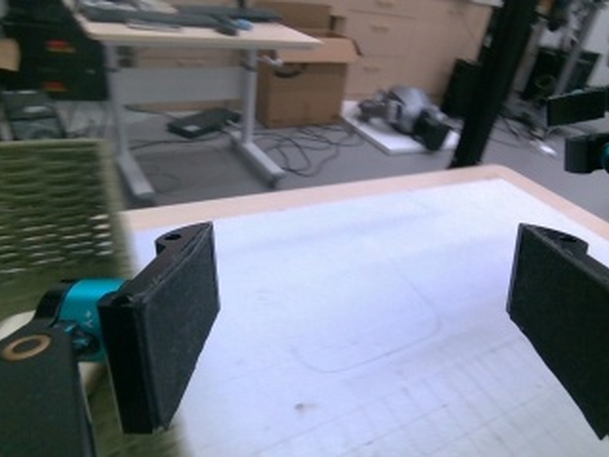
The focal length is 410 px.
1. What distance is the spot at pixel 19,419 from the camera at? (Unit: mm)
Approximately 51 millimetres.
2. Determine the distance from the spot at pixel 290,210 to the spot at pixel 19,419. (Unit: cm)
Close to 45.8 centimetres.
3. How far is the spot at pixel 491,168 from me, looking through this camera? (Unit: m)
The depth is 0.737 metres.
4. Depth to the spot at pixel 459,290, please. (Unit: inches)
About 16.3 inches from the camera.
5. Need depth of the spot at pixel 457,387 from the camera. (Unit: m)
The depth is 0.314 metres.
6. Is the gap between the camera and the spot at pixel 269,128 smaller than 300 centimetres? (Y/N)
Y
